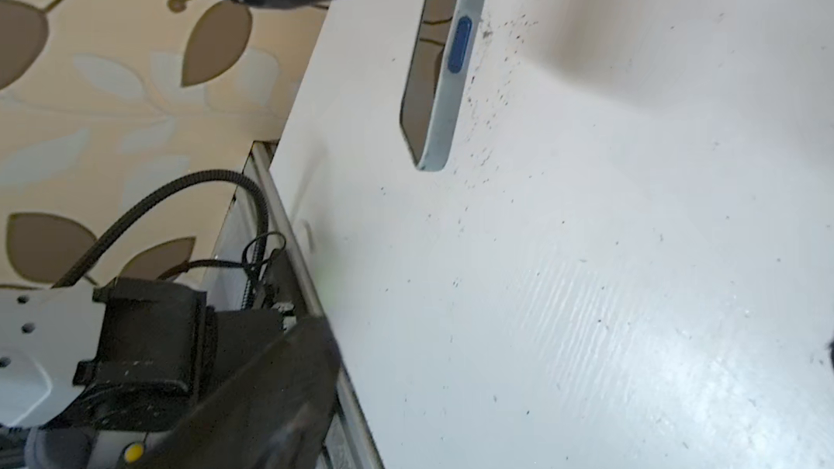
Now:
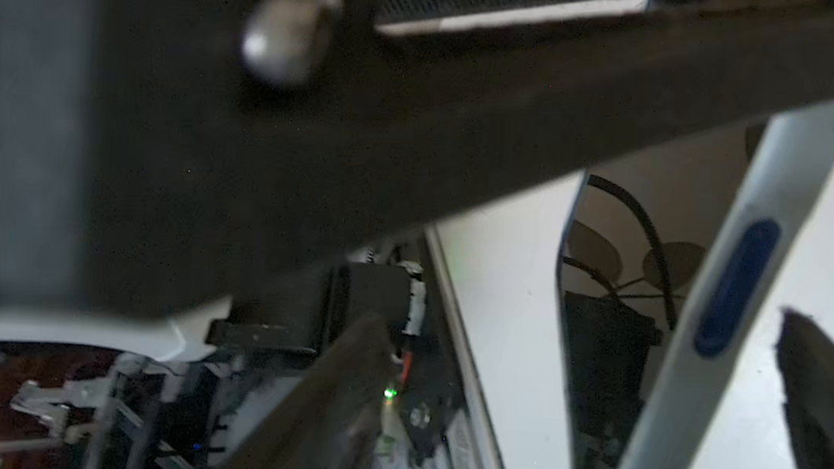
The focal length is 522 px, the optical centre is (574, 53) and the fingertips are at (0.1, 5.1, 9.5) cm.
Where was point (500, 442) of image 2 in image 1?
[370, 426]
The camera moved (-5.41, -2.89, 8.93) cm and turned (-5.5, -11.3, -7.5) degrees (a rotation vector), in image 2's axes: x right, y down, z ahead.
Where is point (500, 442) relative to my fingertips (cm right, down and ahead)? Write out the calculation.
In image 1: (370, 426)
Lens distortion: small
Corrected for the turn = (370, 426) rotated by (5.5, 11.3, 7.5) degrees = (452, 316)
Disparity in y = 316 - 442 = -126 px
Pixels from centre = 316 - 53 = 263 px
Depth = (focal length * move down - pixels from centre * move ahead) / disparity = (522 * (-2.89) - 263 * 8.93) / (-126) = (-1508.58 - 2348.59) / (-126) = -3857.17 / (-126) = 30.6 cm
Right of the camera ~ -4.4 cm
Down from the camera ~ 21.3 cm
From the fingertips = (right, down, depth) - fingertips = (-4.4, 21.3, 30.6) - (0.1, 5.1, 9.5) = (-4.5, 16.2, 21.1) cm
Between the fingers? no
